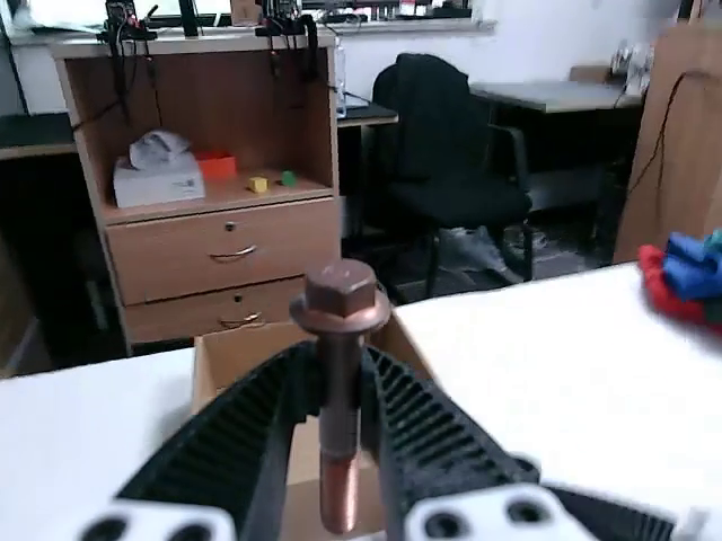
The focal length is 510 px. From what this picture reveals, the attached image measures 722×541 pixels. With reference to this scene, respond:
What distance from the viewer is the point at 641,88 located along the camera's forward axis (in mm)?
2058

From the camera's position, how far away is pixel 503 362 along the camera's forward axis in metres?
0.45

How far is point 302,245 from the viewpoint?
131.4cm

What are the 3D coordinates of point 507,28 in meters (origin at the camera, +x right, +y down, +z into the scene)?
(0.673, -1.122, 2.374)

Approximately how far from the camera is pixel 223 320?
133.9cm

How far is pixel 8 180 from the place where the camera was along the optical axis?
62.39 inches

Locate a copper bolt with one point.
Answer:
(340,339)

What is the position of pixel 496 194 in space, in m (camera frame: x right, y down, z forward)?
(0.505, -0.285, 1.911)

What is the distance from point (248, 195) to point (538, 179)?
1746 mm

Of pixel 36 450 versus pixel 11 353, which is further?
pixel 11 353

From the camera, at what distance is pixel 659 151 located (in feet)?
5.72

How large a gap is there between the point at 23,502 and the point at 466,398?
0.32 meters

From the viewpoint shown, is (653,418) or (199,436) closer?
(199,436)

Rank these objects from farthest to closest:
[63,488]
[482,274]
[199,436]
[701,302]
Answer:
[482,274]
[701,302]
[63,488]
[199,436]

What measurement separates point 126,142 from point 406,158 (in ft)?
3.35

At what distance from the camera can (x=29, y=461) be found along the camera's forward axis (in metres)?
0.36

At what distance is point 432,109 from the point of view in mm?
2029

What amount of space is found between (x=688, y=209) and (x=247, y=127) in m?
1.42
